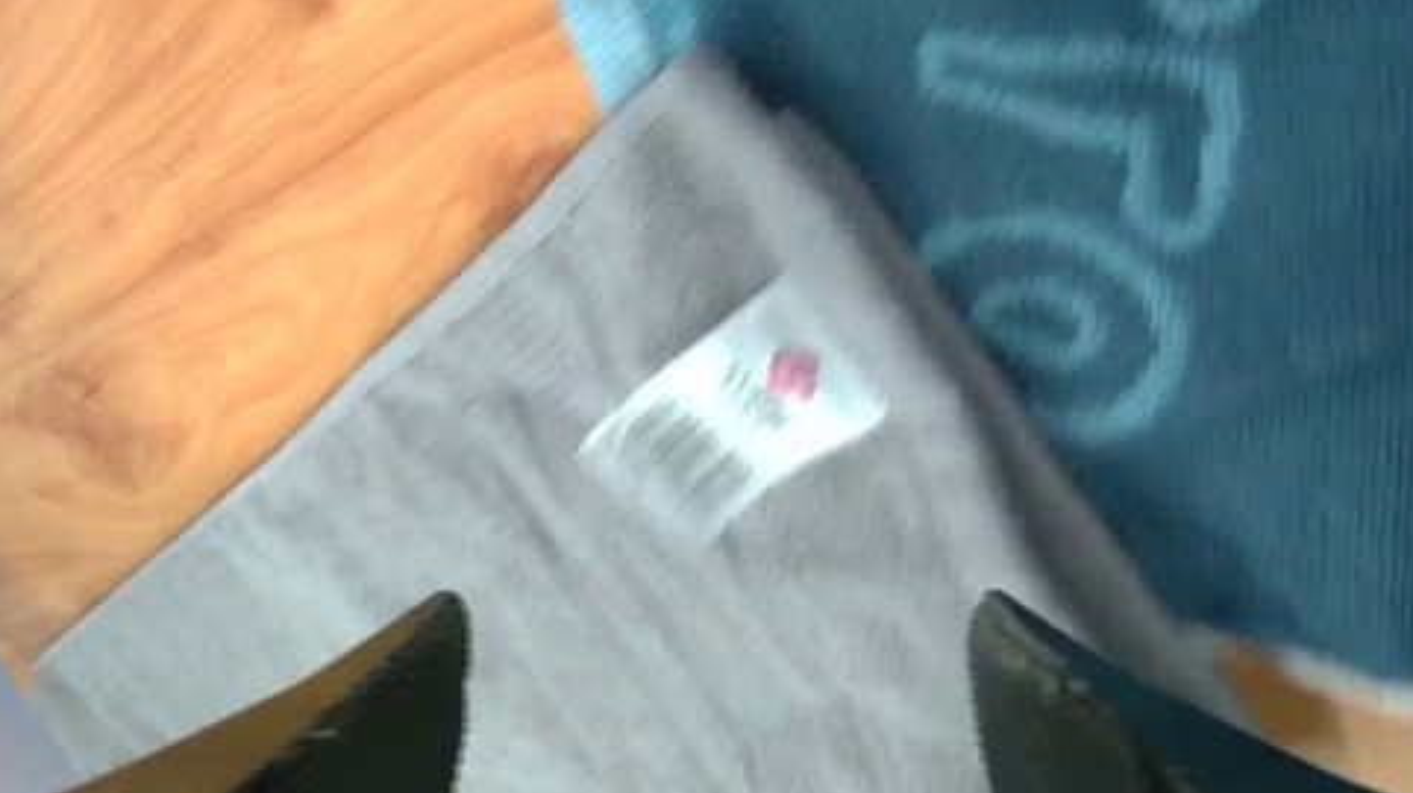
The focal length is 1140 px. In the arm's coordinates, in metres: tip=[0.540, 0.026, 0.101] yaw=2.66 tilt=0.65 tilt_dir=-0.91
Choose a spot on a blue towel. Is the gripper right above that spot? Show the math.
Blue towel: at (1217, 145)
Where the gripper would land: (922, 418)
Gap right in the picture ≈ 0.033 m
Gap up in the picture ≈ 0.050 m
Picture right, in the arm's axes = (cos(yaw), sin(yaw)) = (cos(2.66), sin(2.66)) = (-0.886, 0.463)
Picture up, in the arm's axes = (-sin(yaw), cos(yaw)) = (-0.463, -0.886)
Move = gap right × picture right + gap up × picture up = 0.033 × (-0.886, 0.463) + 0.050 × (-0.463, -0.886) = (-0.052, -0.029) m
Goal = tip + move = (0.540, 0.026) + (-0.052, -0.029) = (0.488, -0.003) m
Length of the move = √((-0.052)² + (-0.029)²) = 0.060 m
Lined up (within 0.02 m)? 0.060 ≥ 0.02, so no
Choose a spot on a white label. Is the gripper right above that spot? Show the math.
White label: at (727, 421)
Where the gripper would land: (922, 418)
Gap right in the picture ≈ -0.035 m
Gap up in the picture ≈ -0.009 m
Picture right, in the arm's axes = (cos(yaw), sin(yaw)) = (cos(2.66), sin(2.66)) = (-0.886, 0.463)
Picture up, in the arm's axes = (-sin(yaw), cos(yaw)) = (-0.463, -0.886)
Move = gap right × picture right + gap up × picture up = -0.035 × (-0.886, 0.463) + (-0.009) × (-0.463, -0.886) = (0.035, -0.008) m
Goal = tip + move = (0.540, 0.026) + (0.035, -0.008) = (0.575, 0.018) m
Length of the move = √(0.035² + (-0.008)²) = 0.036 m
Lined up (within 0.02 m)? 0.036 ≥ 0.02, so no
